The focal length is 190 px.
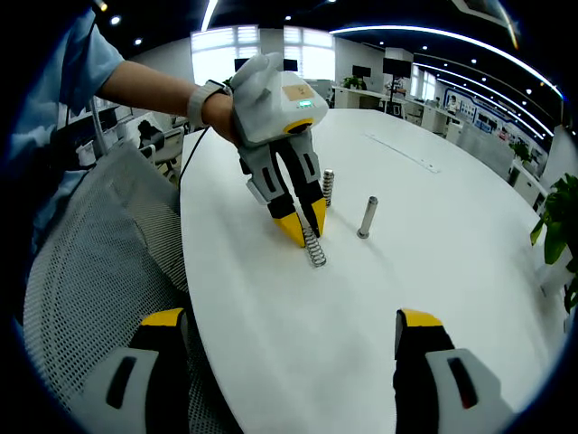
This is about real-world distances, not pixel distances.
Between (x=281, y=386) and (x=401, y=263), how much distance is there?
194 mm

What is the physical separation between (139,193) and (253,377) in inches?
13.26

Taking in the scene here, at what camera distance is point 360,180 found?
349mm

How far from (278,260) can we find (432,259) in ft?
0.685

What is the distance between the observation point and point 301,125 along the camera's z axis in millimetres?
142

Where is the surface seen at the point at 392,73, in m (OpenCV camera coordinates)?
(1.790, -2.684, 2.265)

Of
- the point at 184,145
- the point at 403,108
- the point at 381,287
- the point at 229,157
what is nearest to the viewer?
the point at 381,287

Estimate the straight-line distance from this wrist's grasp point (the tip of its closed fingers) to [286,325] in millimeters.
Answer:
53

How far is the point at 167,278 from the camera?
0.227 metres

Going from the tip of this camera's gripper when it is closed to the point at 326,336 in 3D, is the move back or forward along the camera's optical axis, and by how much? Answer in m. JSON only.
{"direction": "forward", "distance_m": 0.028}

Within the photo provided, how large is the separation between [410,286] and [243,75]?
26.7 centimetres

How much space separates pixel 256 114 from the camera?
13.3 centimetres

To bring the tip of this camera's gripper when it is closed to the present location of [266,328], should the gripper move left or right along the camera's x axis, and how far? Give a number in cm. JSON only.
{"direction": "left", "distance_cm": 2.9}

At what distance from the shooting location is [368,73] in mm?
3668

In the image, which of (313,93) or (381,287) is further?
(381,287)

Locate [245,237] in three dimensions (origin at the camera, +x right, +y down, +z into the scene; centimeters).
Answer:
(-6.3, 1.9, 24.7)

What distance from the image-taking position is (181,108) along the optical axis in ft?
0.579

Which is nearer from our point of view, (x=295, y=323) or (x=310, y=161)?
(x=295, y=323)

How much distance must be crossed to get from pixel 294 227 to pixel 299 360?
14.0 centimetres

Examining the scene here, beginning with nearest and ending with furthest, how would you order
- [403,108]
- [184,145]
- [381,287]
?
[381,287], [184,145], [403,108]

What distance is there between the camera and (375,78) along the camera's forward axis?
390.7 centimetres

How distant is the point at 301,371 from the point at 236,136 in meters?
0.233

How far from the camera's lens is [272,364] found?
13.5 cm

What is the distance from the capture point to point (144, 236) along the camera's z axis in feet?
0.773

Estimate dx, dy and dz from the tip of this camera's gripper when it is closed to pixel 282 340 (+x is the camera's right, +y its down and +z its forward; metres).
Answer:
(-0.014, 0.047, 0.027)

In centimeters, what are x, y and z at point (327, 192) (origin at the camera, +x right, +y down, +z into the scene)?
(5.1, -4.5, 27.3)
